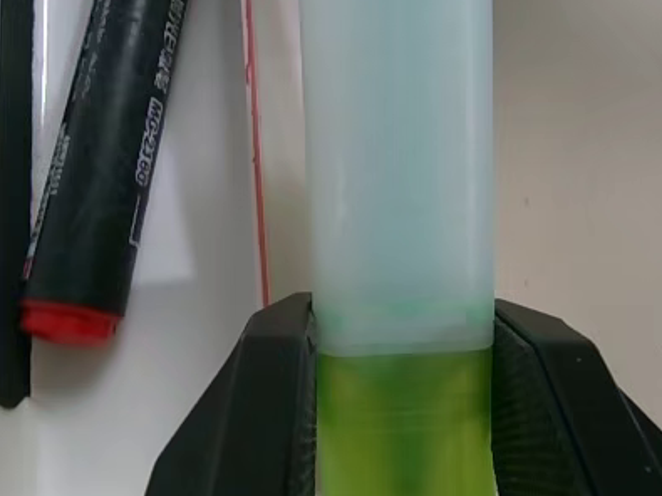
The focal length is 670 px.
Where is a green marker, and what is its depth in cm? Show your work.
Position in the image: (398, 196)
Endpoints: (313, 220), (494, 218)
Size in pixels = √((494 - 313)² + (220 - 218)²) = 181 px
Actual size ≈ 2.4 cm
Distance from the camera = focal length · actual size / size in pixels = 670 · 2.4 / 181 = 8.9 cm
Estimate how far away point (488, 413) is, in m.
0.092
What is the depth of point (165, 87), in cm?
13.3
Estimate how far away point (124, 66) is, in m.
0.127
